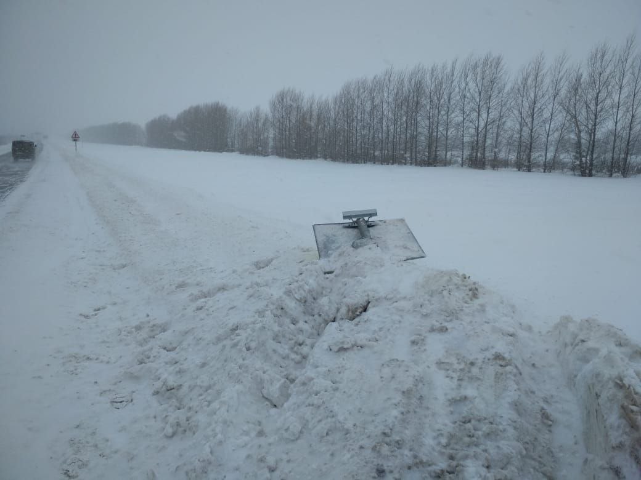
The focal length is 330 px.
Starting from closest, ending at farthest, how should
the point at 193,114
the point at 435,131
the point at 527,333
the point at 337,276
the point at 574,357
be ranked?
the point at 574,357
the point at 527,333
the point at 337,276
the point at 435,131
the point at 193,114

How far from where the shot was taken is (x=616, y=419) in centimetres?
214

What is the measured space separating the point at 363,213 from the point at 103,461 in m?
4.52

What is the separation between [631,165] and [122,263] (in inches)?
1024

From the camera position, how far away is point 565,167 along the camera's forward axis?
21.9 m

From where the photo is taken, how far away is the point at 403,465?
226 cm

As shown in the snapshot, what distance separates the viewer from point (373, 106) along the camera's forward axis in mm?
33562

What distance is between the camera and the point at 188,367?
3.53 meters

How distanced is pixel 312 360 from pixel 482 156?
2703 centimetres

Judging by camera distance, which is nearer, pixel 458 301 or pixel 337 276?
pixel 458 301

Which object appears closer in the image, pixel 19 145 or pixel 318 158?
pixel 19 145

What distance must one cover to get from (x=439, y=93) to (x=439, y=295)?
29.4 meters

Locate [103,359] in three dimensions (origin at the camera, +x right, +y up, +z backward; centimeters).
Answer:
(-254, -140, -384)

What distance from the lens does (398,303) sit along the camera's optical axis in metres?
3.77

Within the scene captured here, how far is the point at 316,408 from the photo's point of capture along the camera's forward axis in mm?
2822

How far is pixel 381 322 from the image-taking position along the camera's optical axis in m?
3.57

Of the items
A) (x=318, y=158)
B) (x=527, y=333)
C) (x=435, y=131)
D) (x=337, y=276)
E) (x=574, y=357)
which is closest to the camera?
(x=574, y=357)

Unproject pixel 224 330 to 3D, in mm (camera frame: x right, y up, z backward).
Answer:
(-1155, -1081, -3928)

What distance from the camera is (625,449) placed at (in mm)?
2008

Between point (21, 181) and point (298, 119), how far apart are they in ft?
100

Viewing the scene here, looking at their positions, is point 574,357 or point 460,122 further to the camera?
point 460,122

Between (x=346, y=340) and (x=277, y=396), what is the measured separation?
2.83 ft

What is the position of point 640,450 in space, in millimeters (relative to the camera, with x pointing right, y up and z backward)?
(1906, -1253, -1952)
